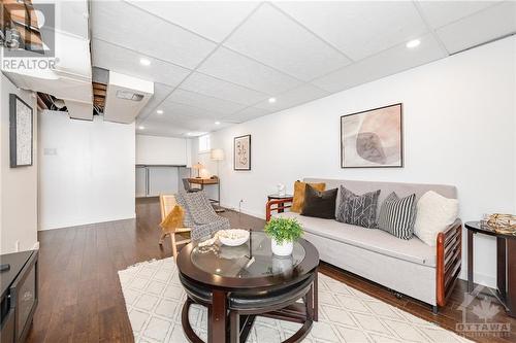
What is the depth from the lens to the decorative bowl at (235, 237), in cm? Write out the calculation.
Opposite edges: (217, 237), (249, 237)
Actual size parallel to the image plane: about 28.9 cm
Size in pixels = 249 - 217 = 32 px
Focal length: about 210 px
Depth = focal length * actual size / size in pixels = 210 * 28.9 / 32 = 189.7 cm
